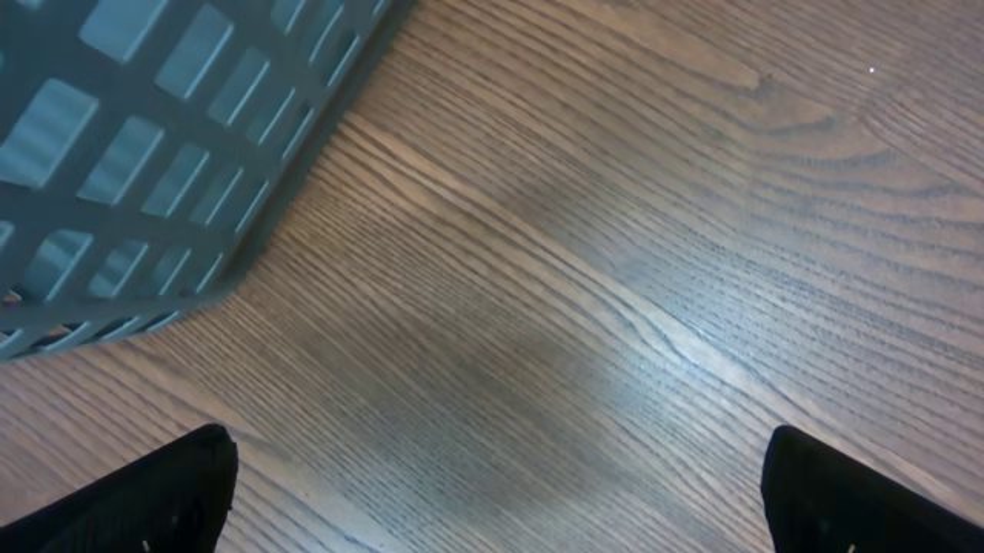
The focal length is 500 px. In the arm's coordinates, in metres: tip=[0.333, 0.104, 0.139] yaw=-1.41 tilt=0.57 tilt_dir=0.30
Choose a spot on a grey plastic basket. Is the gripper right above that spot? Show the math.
Grey plastic basket: at (176, 99)
Spot straight below the gripper: (518, 380)
Error right in the image ≈ -0.093 m
Error up in the image ≈ 0.087 m
Image right, in the arm's axes = (cos(yaw), sin(yaw)) = (cos(-1.41), sin(-1.41)) = (0.160, -0.987)
Image up, in the arm's axes = (-sin(yaw), cos(yaw)) = (0.987, 0.160)
Move = error right × image right + error up × image up = -0.093 × (0.160, -0.987) + 0.087 × (0.987, 0.160) = (0.071, 0.106) m
Goal = tip + move = (0.333, 0.104) + (0.071, 0.106) = (0.404, 0.210) m
Length of the move = √(0.071² + 0.106²) = 0.128 m
Lined up (within 0.02 m)? 0.128 ≥ 0.02, so no
